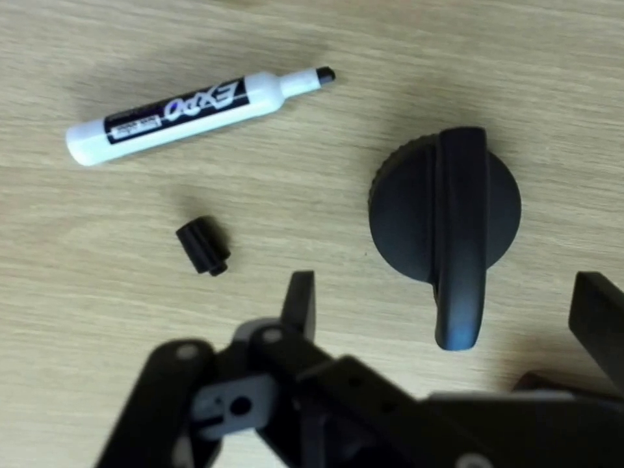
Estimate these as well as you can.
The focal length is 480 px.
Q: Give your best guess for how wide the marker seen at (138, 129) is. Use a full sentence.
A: The real width of the marker seen at (138, 129) is roughly 1.6 centimetres.
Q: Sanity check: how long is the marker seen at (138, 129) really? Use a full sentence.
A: Based on the photo, the length of the marker seen at (138, 129) is estimated at 11.7 centimetres.
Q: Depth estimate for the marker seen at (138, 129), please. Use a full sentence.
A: The marker seen at (138, 129) is at a depth of 20.0 centimetres.
